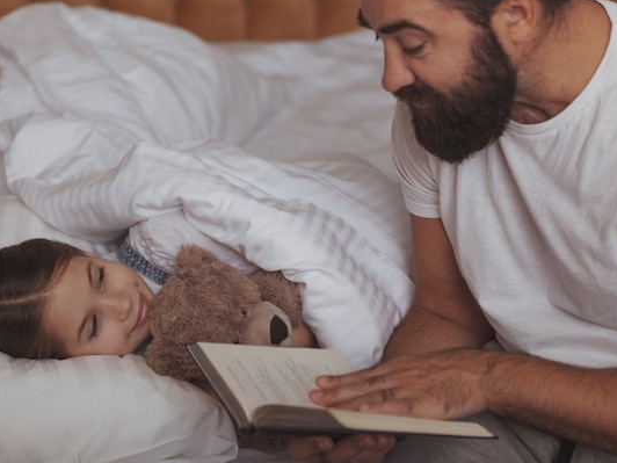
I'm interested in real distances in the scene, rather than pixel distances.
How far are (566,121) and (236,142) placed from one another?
3.33ft

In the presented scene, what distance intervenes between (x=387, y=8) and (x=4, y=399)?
724mm

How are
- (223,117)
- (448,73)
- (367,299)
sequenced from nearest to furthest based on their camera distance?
(448,73) < (367,299) < (223,117)

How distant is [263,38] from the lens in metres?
2.60

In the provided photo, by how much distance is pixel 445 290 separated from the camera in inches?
57.6

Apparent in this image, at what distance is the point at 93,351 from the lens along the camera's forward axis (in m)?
1.39

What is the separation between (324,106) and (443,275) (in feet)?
2.85

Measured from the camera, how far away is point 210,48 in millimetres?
2161

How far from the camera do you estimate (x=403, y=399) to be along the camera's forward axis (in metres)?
1.14

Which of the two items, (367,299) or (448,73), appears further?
(367,299)

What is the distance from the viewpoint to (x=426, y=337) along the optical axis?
1438 millimetres

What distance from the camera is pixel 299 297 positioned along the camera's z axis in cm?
141

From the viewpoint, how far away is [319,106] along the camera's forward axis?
7.34 feet

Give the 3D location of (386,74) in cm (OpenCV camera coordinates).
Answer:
(10, -21, 122)

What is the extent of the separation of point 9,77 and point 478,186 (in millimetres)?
1097

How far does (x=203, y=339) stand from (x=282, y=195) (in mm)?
327

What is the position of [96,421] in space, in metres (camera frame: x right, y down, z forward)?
(-0.29, 0.26, 1.25)

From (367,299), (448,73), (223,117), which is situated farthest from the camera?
(223,117)

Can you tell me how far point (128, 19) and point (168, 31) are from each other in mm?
102

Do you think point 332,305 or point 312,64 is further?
point 312,64

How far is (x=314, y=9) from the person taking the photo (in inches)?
102

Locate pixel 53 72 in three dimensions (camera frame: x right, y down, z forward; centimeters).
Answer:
(-54, -34, 195)

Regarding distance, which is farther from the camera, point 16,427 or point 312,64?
point 312,64
